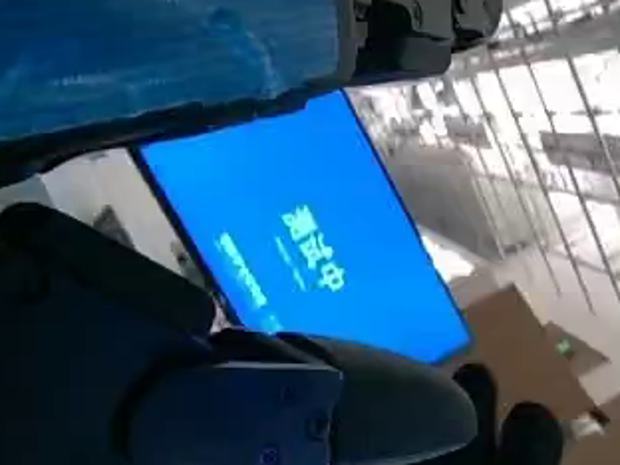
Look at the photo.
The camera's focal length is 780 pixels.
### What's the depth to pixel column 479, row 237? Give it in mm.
About 5665 millimetres

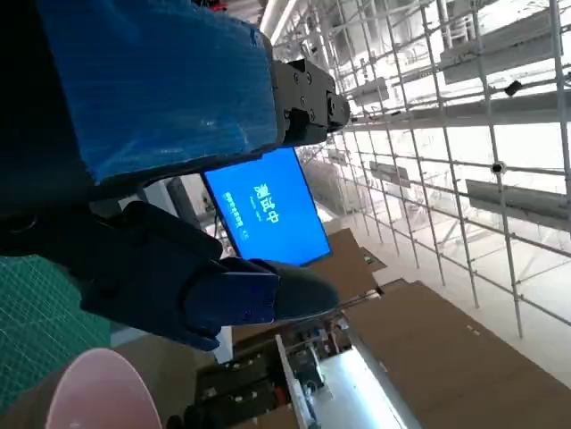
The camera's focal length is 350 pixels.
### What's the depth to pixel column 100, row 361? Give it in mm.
About 303 millimetres

